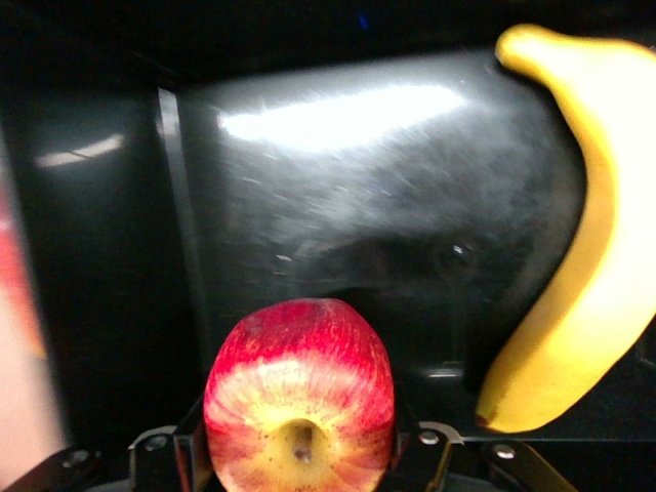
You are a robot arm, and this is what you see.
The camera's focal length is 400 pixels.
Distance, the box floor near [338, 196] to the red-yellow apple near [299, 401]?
roughly 4.7 in

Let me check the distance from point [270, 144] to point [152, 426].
roughly 5.9 in

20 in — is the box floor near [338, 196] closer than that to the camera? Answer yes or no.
yes

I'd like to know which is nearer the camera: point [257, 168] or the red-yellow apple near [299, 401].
the red-yellow apple near [299, 401]

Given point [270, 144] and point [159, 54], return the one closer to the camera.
point [159, 54]

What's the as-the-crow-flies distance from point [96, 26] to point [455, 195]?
roughly 6.8 in

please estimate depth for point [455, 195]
roughly 8.1 in

